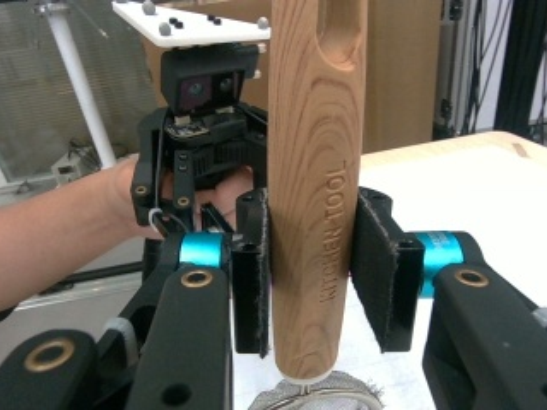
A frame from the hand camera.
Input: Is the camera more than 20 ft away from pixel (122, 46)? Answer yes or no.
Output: No.
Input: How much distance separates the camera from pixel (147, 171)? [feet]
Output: 0.6
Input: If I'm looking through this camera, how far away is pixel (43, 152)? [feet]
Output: 7.4
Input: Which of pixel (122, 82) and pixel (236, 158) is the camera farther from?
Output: pixel (122, 82)
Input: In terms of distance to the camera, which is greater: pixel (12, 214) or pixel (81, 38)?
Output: pixel (81, 38)
